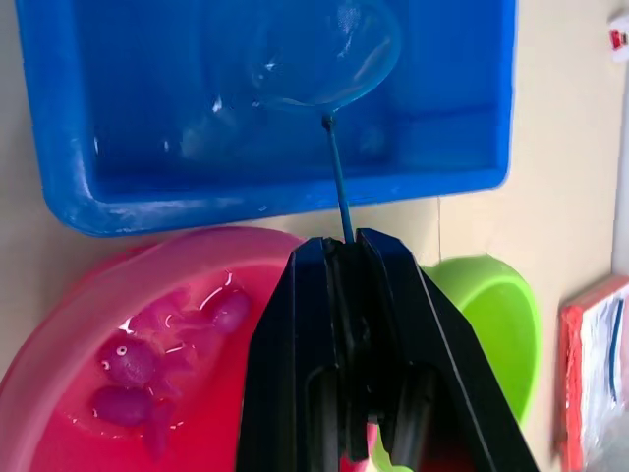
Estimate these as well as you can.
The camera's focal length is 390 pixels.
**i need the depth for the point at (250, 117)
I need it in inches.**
The camera is 6.9 inches from the point at (250, 117).

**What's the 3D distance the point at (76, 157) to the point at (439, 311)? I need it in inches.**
It comes to 3.4 inches.

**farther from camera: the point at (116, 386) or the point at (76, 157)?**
It would be the point at (116, 386).

